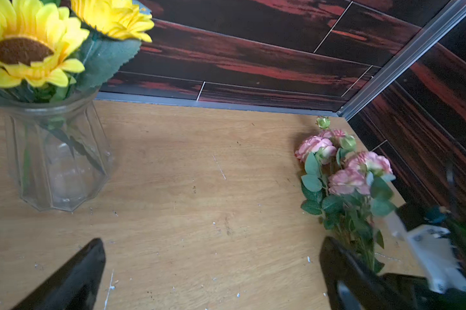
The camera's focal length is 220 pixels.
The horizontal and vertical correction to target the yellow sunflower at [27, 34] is 13 cm to the left and 7 cm up.
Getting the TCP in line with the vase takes 12 cm to the left and 1 cm up.
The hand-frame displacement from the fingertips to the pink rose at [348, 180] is 25 cm to the right, 18 cm down and 25 cm forward.
